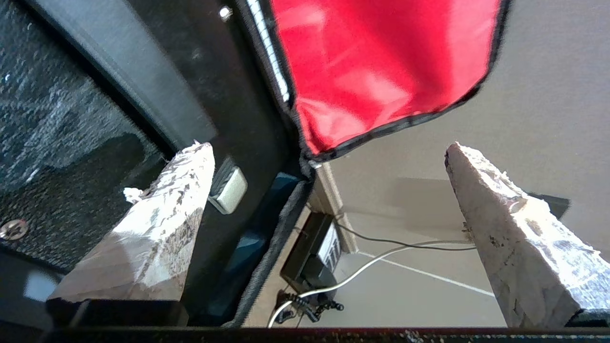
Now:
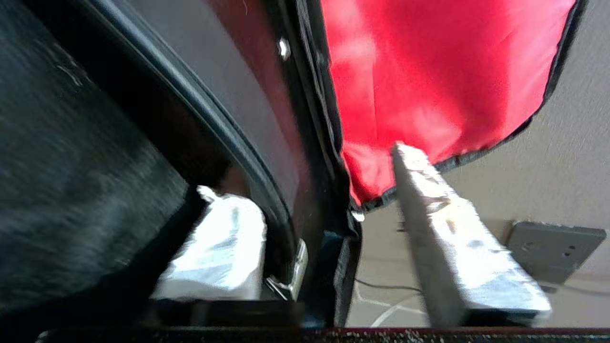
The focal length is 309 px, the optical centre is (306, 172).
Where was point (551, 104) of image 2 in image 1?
[503, 72]
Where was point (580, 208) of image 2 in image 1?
[545, 176]
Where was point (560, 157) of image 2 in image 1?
[520, 125]
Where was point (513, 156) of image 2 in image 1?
[479, 123]
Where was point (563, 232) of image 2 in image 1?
hidden
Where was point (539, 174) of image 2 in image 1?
[505, 141]
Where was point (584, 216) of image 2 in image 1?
[550, 184]
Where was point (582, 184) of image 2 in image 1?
[543, 152]
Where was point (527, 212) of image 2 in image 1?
hidden
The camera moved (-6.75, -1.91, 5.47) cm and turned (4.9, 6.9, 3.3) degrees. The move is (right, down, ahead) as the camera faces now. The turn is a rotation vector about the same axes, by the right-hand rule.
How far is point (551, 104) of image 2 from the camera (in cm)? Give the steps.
Same point in image 1: (503, 72)
Lens distortion: small
Corrected for the turn = (503, 72) rotated by (-4.9, -6.9, -3.3) degrees = (446, 97)
Disparity in x = 446 - 551 = -105 px
Pixels from centre = 446 - 306 = 140 px
Depth = (focal length * move right - pixels from centre * move ahead) / disparity = (309 * (-6.75) - 140 * 5.47) / (-105) = (-2085.75 - 765.8) / (-105) = -2851.55 / (-105) = 27.2 cm
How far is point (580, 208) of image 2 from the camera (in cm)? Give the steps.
Same point in image 1: (545, 176)
Lens distortion: small
Corrected for the turn = (545, 176) rotated by (-4.9, -6.9, -3.3) degrees = (491, 189)
Disparity in x = 491 - 580 = -89 px
Pixels from centre = 491 - 306 = 185 px
Depth = (focal length * move right - pixels from centre * move ahead) / disparity = (309 * (-6.75) - 185 * 5.47) / (-89) = (-2085.75 - 1011.95) / (-89) = -3097.7 / (-89) = 34.8 cm
